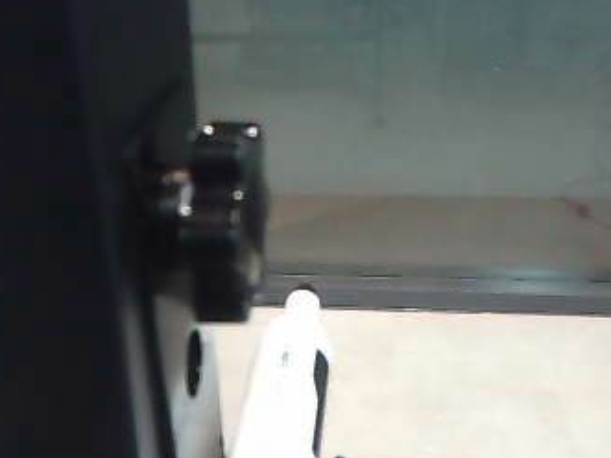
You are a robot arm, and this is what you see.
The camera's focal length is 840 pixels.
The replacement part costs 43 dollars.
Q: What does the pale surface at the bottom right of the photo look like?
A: It is a plain, light beige surface that ends at a dark strip.
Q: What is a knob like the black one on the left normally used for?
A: Turning by hand to tighten or loosen
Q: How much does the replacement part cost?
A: 43 dollars
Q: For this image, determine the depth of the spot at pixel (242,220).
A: 0.09m
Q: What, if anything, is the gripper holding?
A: The gripper doesn't appear to be holding anything.
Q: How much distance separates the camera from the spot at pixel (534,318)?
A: 1.82m
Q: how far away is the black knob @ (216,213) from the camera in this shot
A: 0.08m
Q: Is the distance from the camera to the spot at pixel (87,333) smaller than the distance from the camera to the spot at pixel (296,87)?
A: Yes
